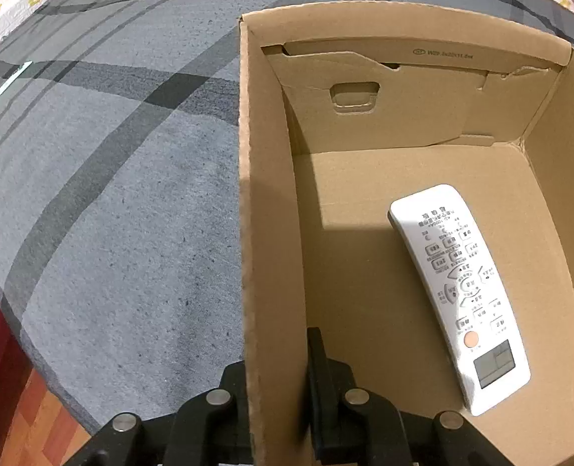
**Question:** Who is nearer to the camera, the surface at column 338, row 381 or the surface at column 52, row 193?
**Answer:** the surface at column 338, row 381

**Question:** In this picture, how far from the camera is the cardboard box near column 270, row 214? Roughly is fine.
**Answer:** 9 cm

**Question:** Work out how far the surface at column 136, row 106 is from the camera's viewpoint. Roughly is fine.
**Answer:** 28 cm

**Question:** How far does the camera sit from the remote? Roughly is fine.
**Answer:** 15 cm

